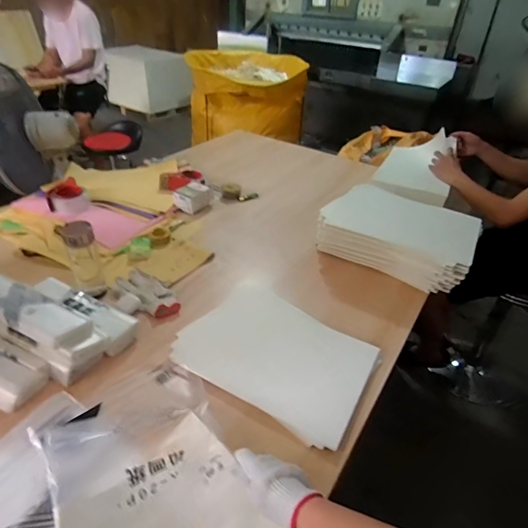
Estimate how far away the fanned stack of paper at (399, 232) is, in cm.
108.4
